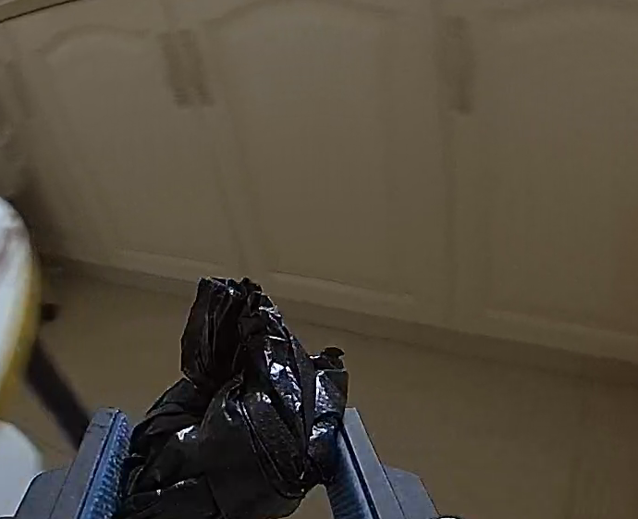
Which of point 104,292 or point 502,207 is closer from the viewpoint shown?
point 502,207

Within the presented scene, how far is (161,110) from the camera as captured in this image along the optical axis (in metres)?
0.99

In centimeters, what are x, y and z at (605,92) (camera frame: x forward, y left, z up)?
(67.4, -39.1, 22.2)

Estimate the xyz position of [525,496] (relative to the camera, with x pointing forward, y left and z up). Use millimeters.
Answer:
(865, -364, -390)

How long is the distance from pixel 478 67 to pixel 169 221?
72.4 cm

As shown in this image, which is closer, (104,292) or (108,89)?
(108,89)

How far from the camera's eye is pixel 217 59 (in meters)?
0.88

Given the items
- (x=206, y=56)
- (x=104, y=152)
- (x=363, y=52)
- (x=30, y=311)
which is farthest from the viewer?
(x=104, y=152)

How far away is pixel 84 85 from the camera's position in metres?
1.01

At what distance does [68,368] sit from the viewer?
1.23 m

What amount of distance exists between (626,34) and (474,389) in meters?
0.70

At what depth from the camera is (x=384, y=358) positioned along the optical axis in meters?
1.15

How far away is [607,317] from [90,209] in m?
1.12

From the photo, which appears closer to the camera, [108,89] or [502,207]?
[502,207]

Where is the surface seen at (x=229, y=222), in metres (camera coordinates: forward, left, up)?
(1.120, 0.176, 0.074)

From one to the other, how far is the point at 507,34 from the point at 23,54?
3.020 ft

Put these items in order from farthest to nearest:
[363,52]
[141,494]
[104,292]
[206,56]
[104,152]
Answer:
[104,292] > [104,152] > [206,56] > [363,52] > [141,494]

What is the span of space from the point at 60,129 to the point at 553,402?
1150 millimetres

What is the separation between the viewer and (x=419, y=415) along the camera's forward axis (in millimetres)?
1029

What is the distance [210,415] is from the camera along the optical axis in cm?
11.7

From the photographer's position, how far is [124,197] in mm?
1185

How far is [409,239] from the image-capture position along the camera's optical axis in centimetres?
97.5

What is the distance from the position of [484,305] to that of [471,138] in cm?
33.3
